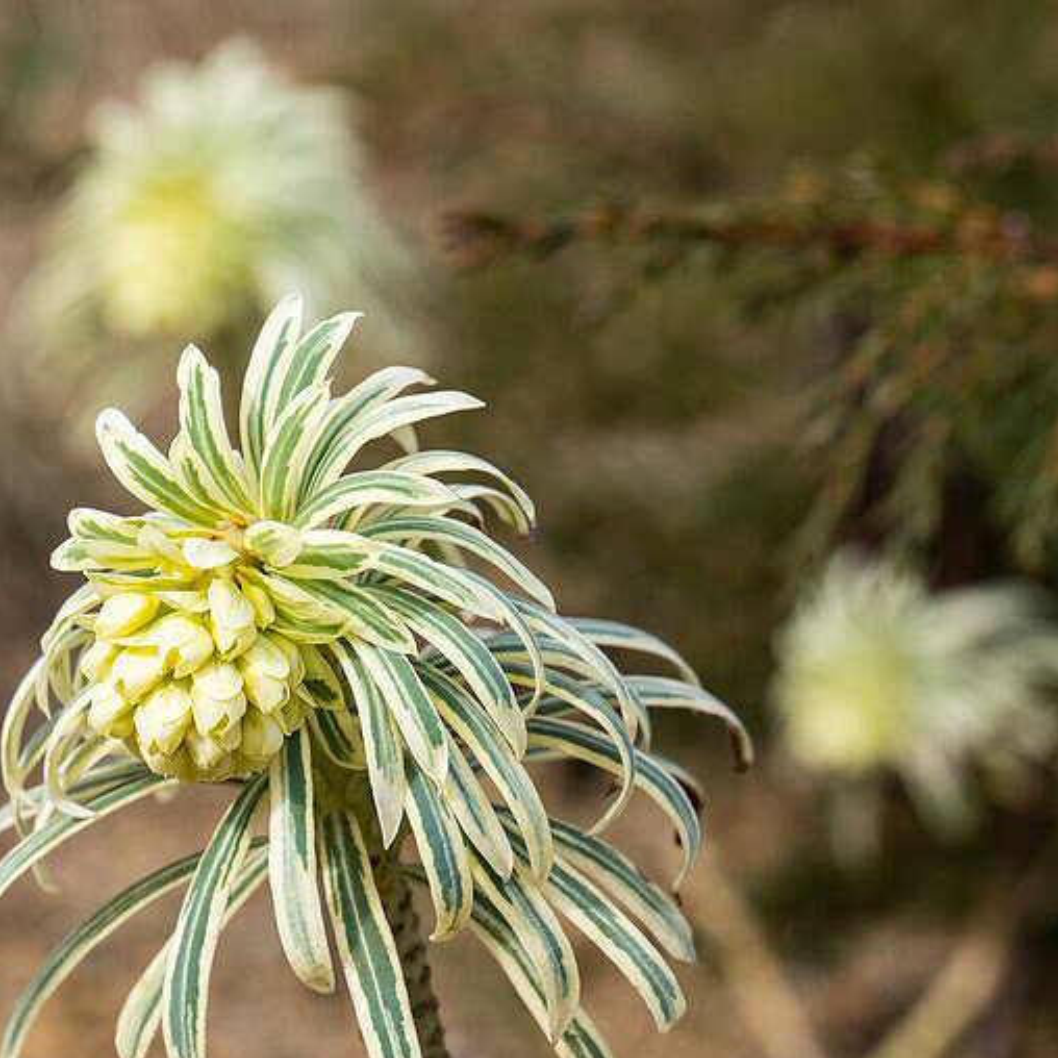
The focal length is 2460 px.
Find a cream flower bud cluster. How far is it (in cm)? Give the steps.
Pixel: (194, 652)
Edge pixels: (182, 525), (209, 777)
Size in pixels = √((209 − 182)² + (777 − 525)²) = 253 px
Real size ≈ 4.6 cm
Distance = focal length × real size / size in pixels = 2460 × 4.6 / 253 = 44.7 cm
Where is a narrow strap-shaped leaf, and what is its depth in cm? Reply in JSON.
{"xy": [373, 973], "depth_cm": 44.7}
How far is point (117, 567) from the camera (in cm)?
45.4
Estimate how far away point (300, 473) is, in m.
0.455
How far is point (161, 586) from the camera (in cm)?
44.7
